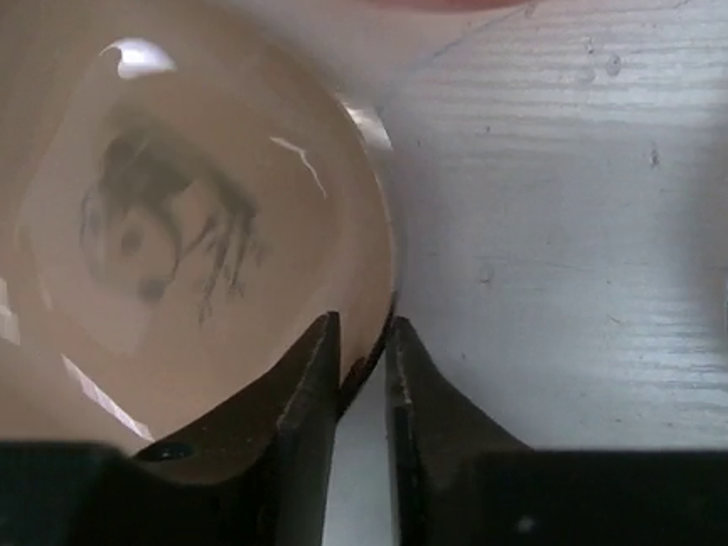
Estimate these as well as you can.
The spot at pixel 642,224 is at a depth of 146 mm.
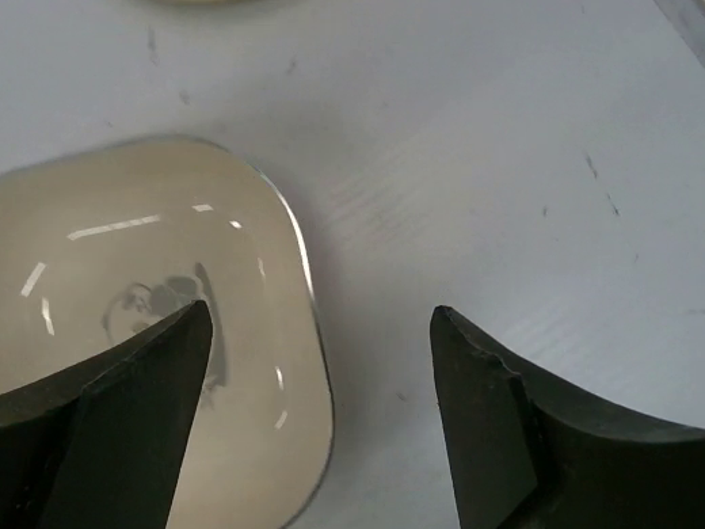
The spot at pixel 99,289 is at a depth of 220 mm.
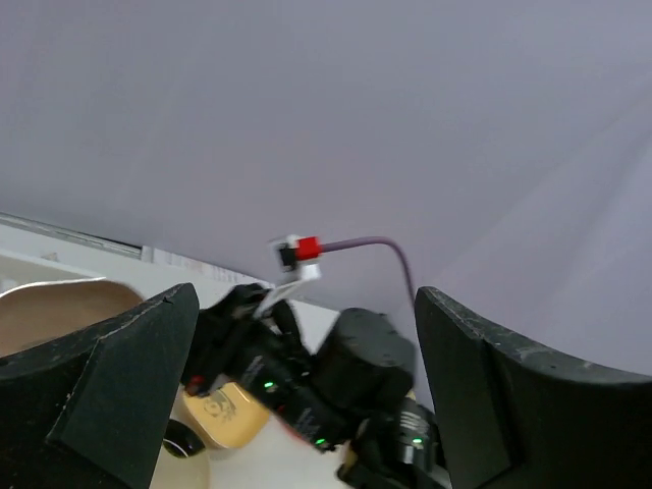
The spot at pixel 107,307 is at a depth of 361 mm.
